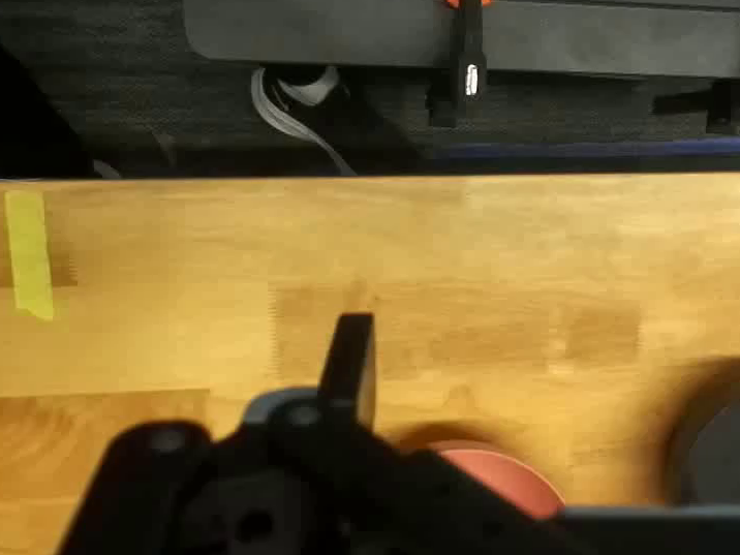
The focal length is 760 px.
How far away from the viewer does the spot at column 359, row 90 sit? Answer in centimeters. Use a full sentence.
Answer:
The depth of the spot at column 359, row 90 is 134 centimeters.
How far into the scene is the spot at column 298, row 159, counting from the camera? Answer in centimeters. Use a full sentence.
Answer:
From where the picture was taken, the spot at column 298, row 159 is about 137 centimeters away.
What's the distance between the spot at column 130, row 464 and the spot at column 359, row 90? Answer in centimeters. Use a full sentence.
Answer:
Taking depth into account, the spot at column 130, row 464 and the spot at column 359, row 90 are 128 centimeters apart.
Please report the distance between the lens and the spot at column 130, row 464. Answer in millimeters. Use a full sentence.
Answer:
The depth of the spot at column 130, row 464 is 106 millimeters.
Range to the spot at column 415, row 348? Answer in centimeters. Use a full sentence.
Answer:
The range from the camera to the spot at column 415, row 348 is 55 centimeters.
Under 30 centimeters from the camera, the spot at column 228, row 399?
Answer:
No
